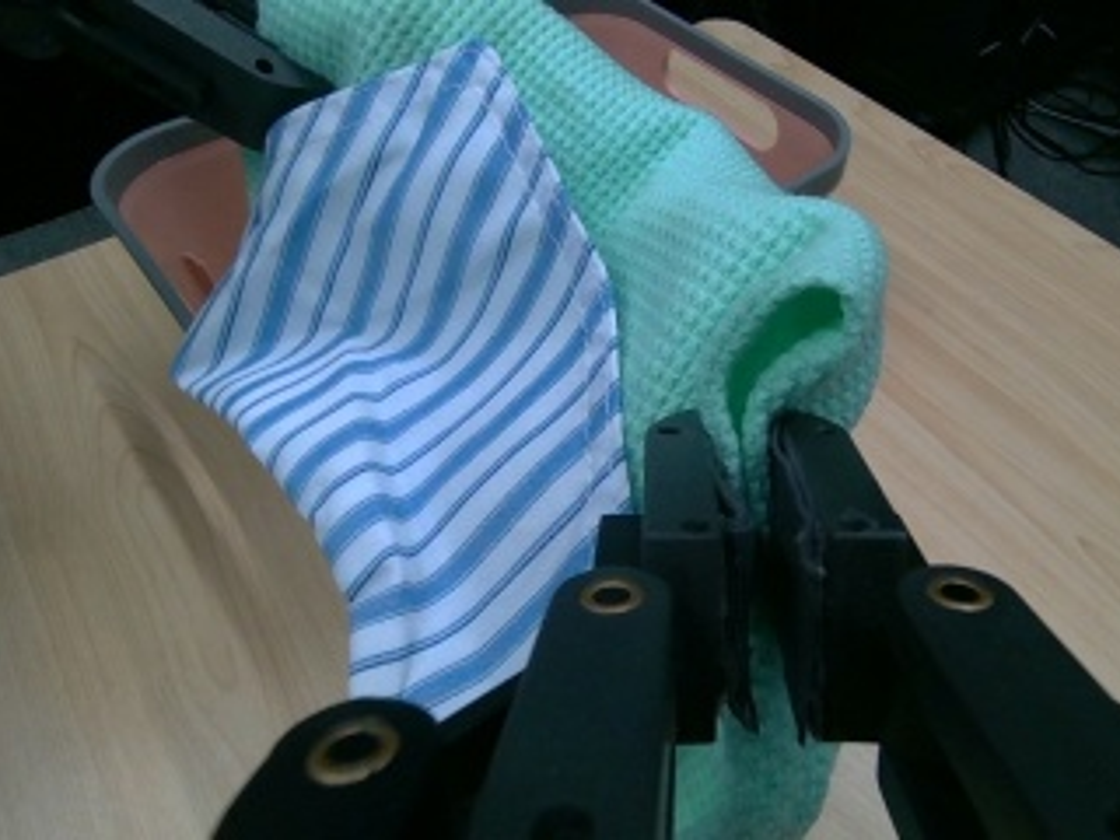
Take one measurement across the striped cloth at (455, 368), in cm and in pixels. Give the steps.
Actual span ≈ 6.5 cm
Opposite edges: (267, 468), (607, 288)
Span in the image = √((607 − 267)² + (468 − 288)²) = 385 px
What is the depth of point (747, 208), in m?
0.101
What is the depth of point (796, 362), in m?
0.097
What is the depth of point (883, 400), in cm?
35.6
